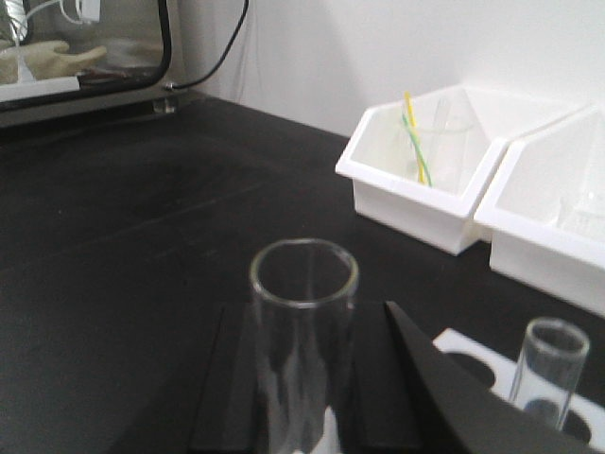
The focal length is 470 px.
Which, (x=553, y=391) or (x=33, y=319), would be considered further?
(x=33, y=319)

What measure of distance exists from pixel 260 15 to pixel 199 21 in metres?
0.199

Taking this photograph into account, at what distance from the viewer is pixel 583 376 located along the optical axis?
317 mm

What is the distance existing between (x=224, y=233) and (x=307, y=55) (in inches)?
17.39

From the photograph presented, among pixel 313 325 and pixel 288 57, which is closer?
pixel 313 325

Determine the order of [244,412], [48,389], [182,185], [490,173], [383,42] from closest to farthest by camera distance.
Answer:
[244,412], [48,389], [490,173], [182,185], [383,42]

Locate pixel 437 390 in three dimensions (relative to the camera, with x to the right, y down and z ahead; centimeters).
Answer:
(2.1, 2.8, 7.5)

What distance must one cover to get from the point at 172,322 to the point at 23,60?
68.2cm

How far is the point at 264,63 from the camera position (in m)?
0.899

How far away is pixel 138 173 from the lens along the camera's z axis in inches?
25.27

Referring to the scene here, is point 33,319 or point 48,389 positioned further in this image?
point 33,319

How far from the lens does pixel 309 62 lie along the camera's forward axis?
31.93 inches

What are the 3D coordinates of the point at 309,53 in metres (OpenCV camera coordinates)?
(0.008, -0.273, 0.804)

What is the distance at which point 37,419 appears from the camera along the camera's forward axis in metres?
0.282

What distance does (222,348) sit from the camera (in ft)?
0.299

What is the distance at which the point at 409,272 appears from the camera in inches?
16.76

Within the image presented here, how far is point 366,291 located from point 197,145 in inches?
17.98

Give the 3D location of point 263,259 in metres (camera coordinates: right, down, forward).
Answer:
(-0.009, 0.010, 0.099)

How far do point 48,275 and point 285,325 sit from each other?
15.94 inches

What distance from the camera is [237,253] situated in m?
0.455

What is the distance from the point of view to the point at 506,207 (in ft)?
1.352

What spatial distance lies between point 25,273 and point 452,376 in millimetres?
440

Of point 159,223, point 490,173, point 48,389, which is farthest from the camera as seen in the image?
point 159,223
